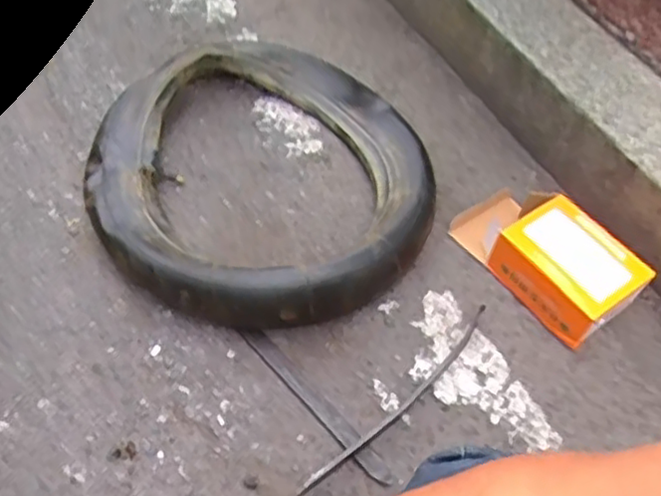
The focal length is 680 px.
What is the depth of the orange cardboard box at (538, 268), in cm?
78.1
